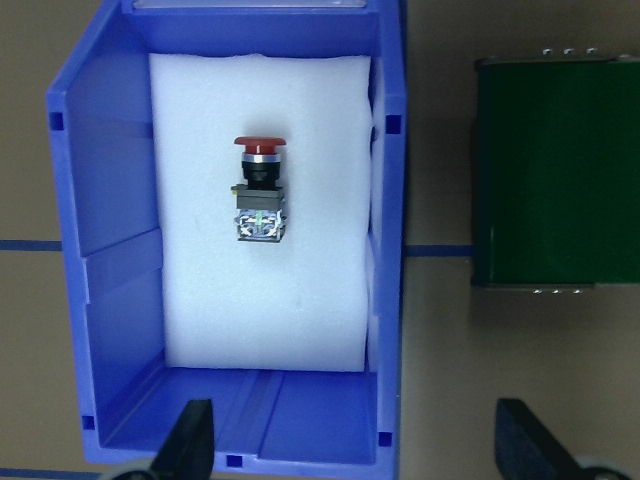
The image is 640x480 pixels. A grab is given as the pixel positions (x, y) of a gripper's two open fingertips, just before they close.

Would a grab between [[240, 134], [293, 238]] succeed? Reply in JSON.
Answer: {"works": false, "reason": "blocked"}

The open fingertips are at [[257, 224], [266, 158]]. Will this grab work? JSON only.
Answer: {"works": false, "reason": "too_narrow"}

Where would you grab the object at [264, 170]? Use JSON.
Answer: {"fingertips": [[224, 188], [300, 189]]}

